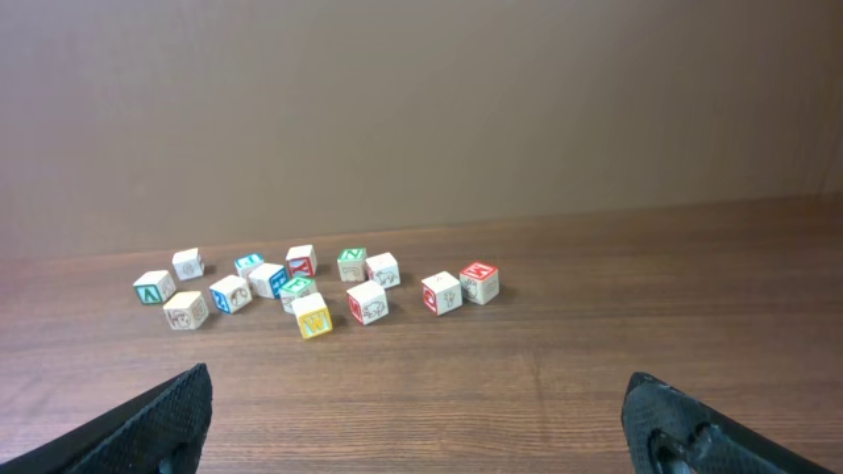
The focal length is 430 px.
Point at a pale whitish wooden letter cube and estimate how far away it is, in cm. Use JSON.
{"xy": [440, 285], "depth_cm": 43.4}
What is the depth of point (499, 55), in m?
0.536
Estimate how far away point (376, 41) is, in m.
0.537
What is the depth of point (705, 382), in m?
0.320
